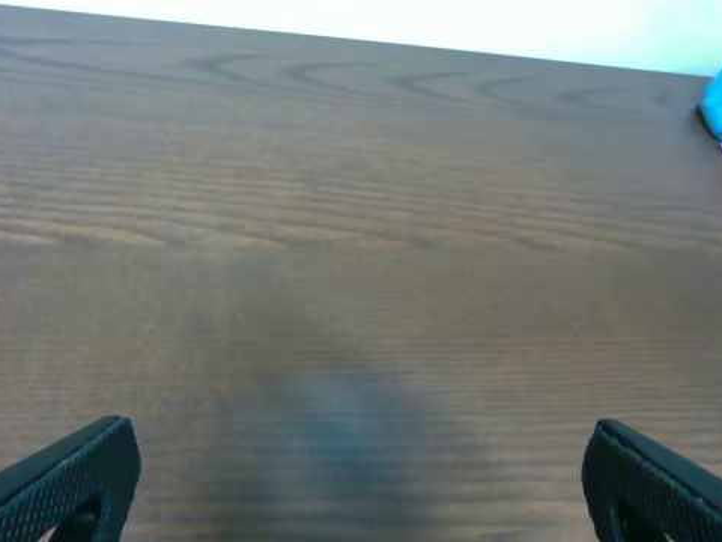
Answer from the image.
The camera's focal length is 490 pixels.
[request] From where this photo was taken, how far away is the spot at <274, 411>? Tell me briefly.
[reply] The depth of the spot at <274, 411> is 9.4 in.
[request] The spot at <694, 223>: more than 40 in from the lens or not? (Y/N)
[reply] N.
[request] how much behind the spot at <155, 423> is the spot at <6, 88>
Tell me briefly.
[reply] Relative to the spot at <155, 423>, the spot at <6, 88> is further back by 6.6 in.
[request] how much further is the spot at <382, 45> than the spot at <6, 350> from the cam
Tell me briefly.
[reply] The spot at <382, 45> is farther from the camera than the spot at <6, 350> by 13.0 in.
